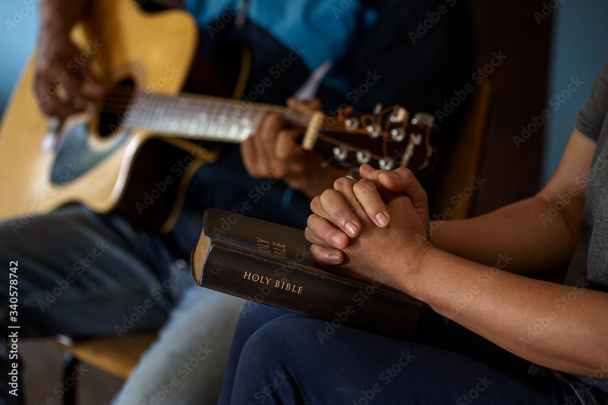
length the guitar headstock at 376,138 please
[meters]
0.176 m.

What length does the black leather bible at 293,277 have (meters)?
0.237 m.

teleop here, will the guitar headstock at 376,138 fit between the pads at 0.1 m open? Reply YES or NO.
YES.

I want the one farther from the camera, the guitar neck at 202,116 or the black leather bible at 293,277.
The guitar neck.

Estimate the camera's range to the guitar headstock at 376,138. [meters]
0.872 m.

